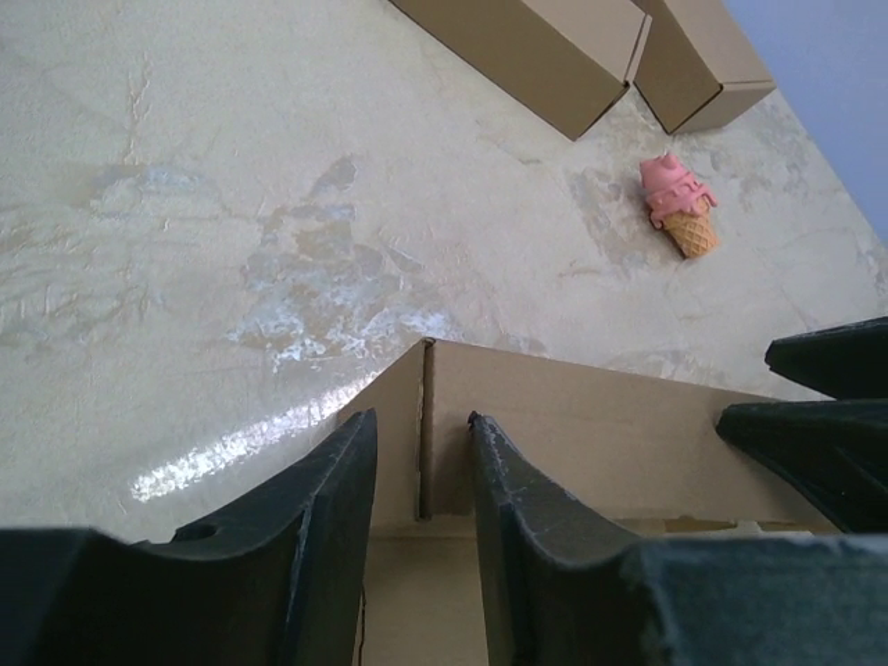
<question>Does a leftward nudge carry the paper box at (630, 443) toward the centre or away from the centre of the image?</question>
<answer>Toward the centre.</answer>
<question>If the right half of the photo were blacked out, could you still see the part of the paper box at (630, 443)?</question>
<answer>No.</answer>
